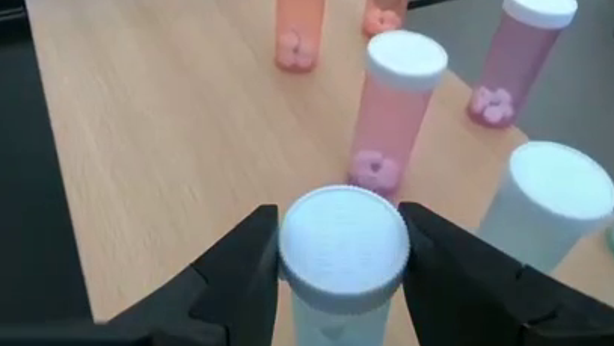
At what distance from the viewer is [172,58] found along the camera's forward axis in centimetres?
24.8

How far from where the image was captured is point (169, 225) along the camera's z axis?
178mm

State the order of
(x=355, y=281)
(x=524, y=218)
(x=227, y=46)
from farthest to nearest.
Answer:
(x=227, y=46) → (x=524, y=218) → (x=355, y=281)

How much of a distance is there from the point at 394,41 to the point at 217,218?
0.090 metres

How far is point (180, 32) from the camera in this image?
0.869 feet

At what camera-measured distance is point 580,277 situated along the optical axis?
17.9 cm

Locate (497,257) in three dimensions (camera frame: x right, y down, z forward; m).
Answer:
(0.030, 0.013, 0.078)

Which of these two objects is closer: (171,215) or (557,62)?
(171,215)

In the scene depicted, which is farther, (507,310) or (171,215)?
(171,215)

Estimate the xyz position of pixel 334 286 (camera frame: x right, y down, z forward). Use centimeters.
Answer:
(0.5, 2.1, 9.5)

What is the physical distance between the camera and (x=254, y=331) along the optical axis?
0.076 metres

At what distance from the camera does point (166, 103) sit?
22.4cm

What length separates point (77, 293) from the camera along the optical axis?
1.028 feet

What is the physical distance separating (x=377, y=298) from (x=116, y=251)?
108 mm

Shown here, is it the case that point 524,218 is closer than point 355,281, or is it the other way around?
point 355,281

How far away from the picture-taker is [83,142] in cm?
20.2

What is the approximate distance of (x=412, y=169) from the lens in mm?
209

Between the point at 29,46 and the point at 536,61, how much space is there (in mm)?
484

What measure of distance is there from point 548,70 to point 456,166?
83.15 inches

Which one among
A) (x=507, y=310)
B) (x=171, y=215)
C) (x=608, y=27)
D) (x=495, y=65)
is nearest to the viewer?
(x=507, y=310)

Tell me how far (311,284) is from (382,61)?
0.087m

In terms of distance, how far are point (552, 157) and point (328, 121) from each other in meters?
0.111

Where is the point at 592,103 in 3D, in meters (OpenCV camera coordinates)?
(1.110, -0.272, 1.918)
